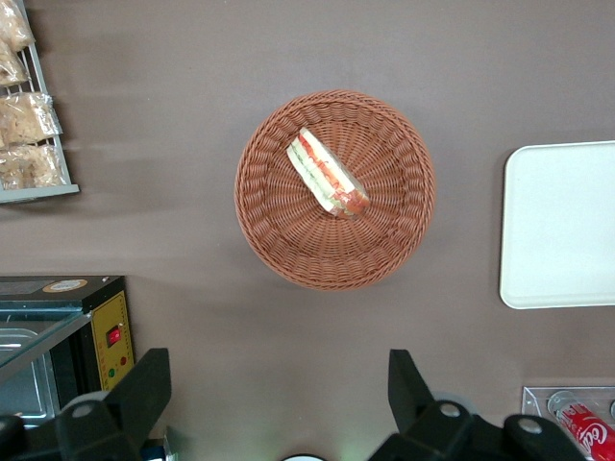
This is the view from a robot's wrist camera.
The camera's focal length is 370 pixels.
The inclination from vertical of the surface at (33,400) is 88°.
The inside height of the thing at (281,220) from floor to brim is 4.6 centimeters.
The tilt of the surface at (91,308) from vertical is 1°.
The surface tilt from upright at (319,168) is 47°.
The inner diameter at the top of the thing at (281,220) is 27.5 centimeters.
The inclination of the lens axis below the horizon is 79°.
